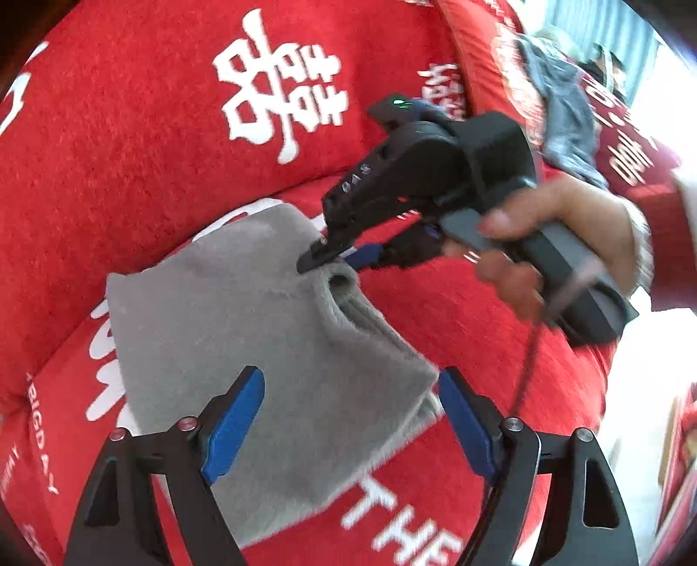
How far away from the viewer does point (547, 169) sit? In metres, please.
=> 0.446 metres
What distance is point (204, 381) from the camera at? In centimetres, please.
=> 16.9 centimetres
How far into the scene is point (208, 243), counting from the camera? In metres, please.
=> 0.236 metres
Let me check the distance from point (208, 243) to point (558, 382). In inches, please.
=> 15.0 inches
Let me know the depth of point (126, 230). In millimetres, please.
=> 219 millimetres
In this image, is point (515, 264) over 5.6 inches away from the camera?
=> nope
